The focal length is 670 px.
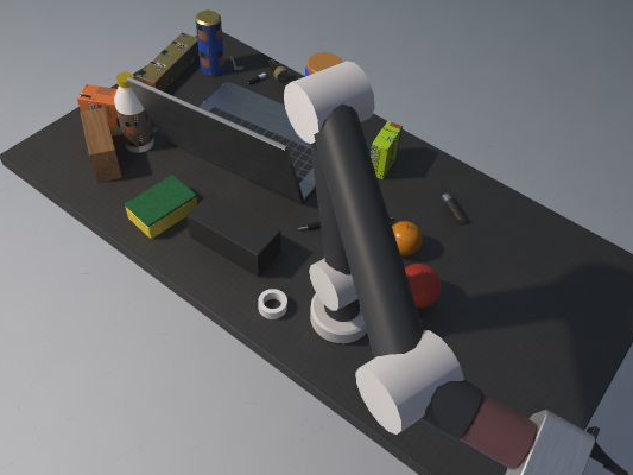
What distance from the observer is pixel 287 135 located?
4.465ft

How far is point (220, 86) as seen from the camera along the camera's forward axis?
146.9 centimetres

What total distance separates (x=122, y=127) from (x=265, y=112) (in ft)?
0.96

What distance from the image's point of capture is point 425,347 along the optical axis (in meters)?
0.69

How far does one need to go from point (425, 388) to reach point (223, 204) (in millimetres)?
609

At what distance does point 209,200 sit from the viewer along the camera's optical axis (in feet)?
3.85

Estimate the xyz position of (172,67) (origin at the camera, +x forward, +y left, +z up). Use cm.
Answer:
(144.6, 30.7, 36.5)

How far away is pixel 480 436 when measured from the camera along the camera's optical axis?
0.67m

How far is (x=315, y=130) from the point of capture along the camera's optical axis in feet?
2.63

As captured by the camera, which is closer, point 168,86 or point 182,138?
point 182,138

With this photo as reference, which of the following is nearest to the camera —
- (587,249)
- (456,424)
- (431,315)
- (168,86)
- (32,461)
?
(456,424)

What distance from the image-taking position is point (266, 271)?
1160 millimetres

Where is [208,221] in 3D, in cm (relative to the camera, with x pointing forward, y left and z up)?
(114.4, 18.4, 2.7)

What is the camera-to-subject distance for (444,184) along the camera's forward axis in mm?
1311

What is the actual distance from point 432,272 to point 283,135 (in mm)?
456

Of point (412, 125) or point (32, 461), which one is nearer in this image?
point (32, 461)

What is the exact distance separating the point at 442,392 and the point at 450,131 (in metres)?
2.15
